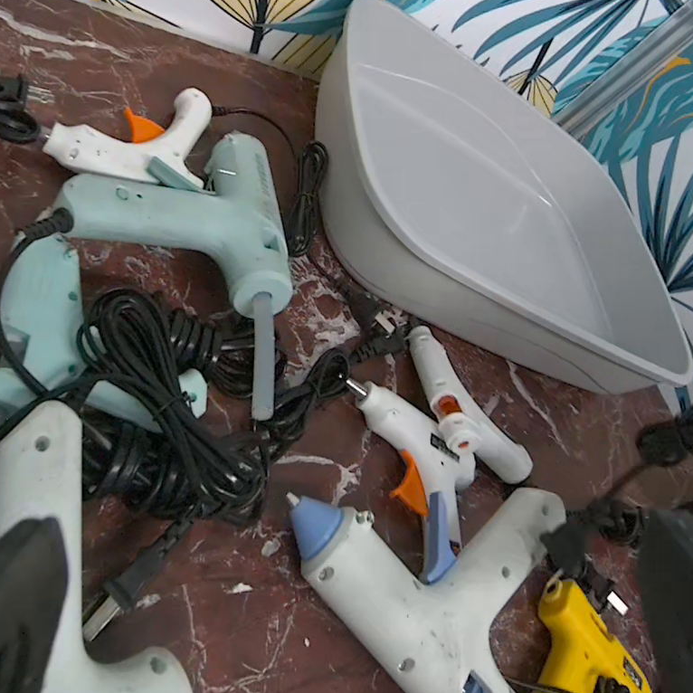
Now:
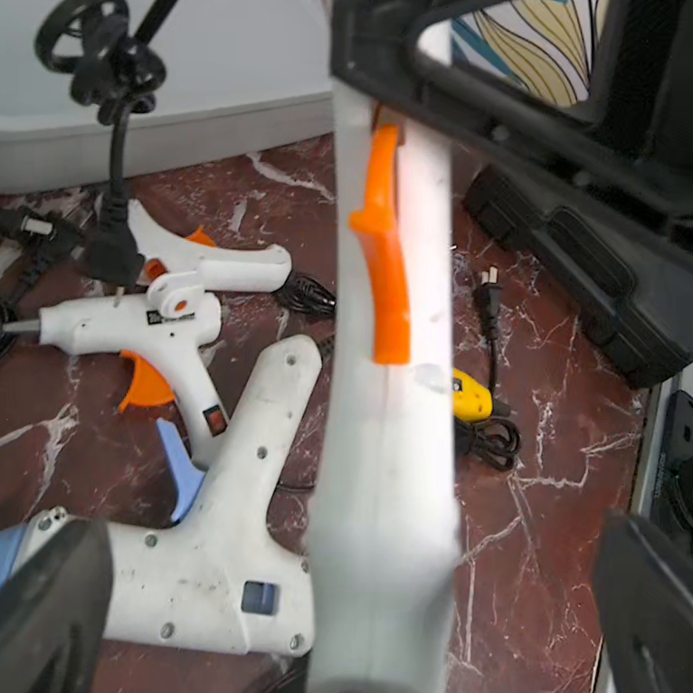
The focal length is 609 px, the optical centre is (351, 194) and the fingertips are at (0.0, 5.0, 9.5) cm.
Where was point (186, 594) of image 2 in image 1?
[432, 646]
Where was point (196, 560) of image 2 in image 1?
[444, 624]
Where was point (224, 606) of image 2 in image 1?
[453, 678]
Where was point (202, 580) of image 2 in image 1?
[445, 643]
